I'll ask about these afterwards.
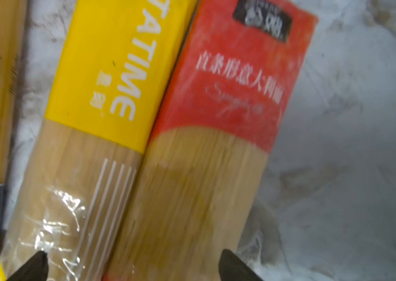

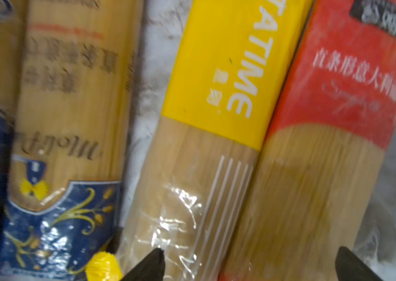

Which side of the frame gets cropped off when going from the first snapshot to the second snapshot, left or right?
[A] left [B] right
B
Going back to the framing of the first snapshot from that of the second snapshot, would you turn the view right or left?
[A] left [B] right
B
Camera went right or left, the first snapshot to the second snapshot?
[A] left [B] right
A
